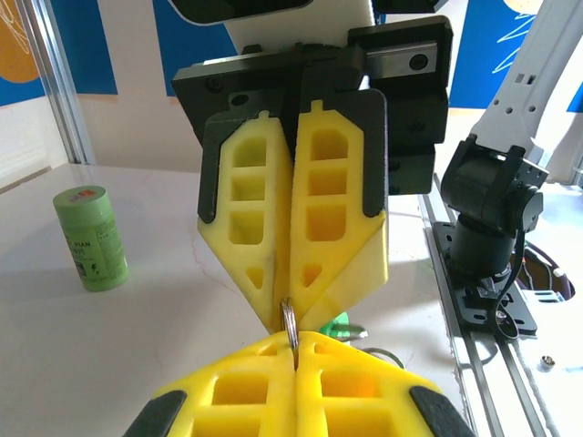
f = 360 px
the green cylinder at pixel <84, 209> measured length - 113 millimetres
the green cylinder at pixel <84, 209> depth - 348 millimetres
